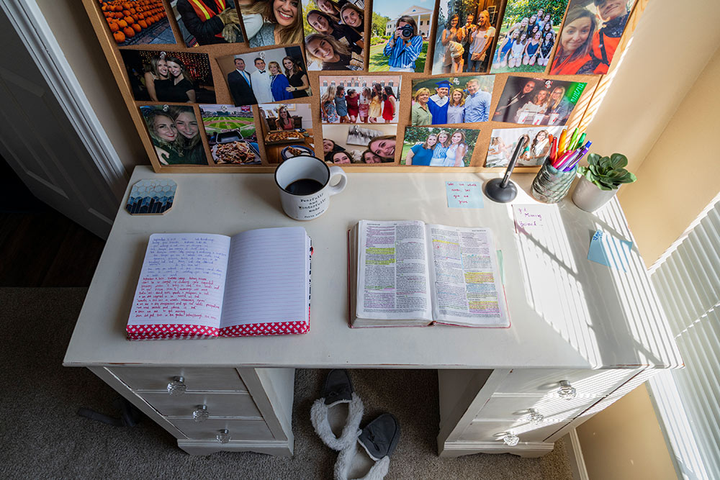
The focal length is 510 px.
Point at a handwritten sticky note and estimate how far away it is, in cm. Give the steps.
Position in the image: (610, 251)
Endpoints: (590, 241), (629, 260)
Apparent size = √((629 - 590)² + (260 - 241)²) = 43 px
Actual size ≈ 8.0 cm
Distance from the camera = focal length · actual size / apparent size = 510 · 8.0 / 43 = 94.9 cm
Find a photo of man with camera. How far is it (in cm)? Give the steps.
Position in the image: (404, 45)
Endpoints: (399, 71), (409, 16)
Apparent size = √((409 - 399)² + (71 - 16)²) = 56 px
Actual size ≈ 9.4 cm
Distance from the camera = focal length · actual size / apparent size = 510 · 9.4 / 56 = 85.6 cm
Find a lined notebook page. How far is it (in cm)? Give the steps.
Position in the image: (181, 280)
Endpoints: (145, 324), (219, 235)
Apparent size = √((219 - 145)² + (324 - 235)²) = 116 px
Actual size ≈ 19.5 cm
Distance from the camera = focal length · actual size / apparent size = 510 · 19.5 / 116 = 85.7 cm
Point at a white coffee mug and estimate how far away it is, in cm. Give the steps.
Position in the image: (307, 186)
Endpoints: (280, 197), (344, 171)
Apparent size = √((344 - 280)² + (197 - 171)²) = 69 px
Actual size ≈ 13.0 cm
Distance from the camera = focal length · actual size / apparent size = 510 · 13.0 / 69 = 96.1 cm
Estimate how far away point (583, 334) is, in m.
0.85
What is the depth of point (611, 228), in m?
0.97
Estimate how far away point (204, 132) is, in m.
0.98
